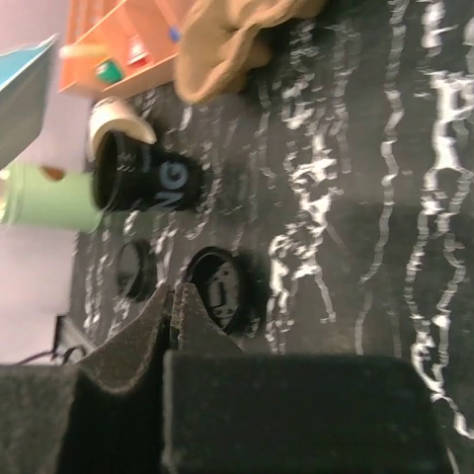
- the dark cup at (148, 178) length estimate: 5 inches
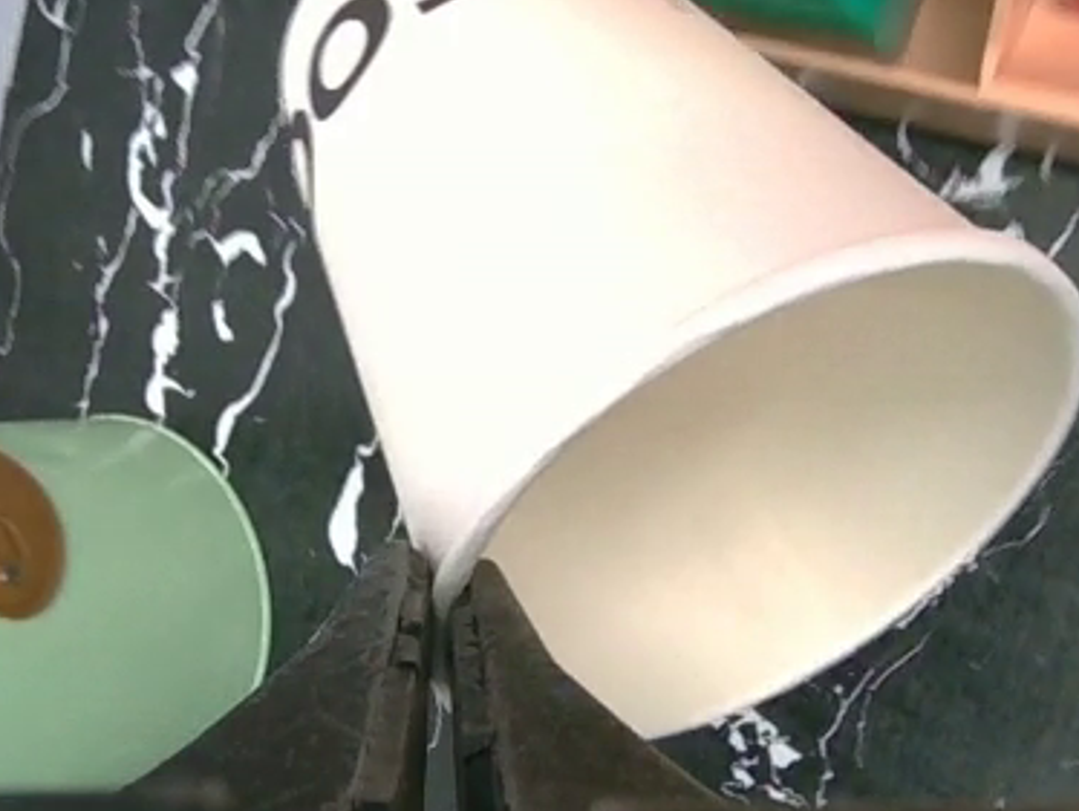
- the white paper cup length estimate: 5 inches
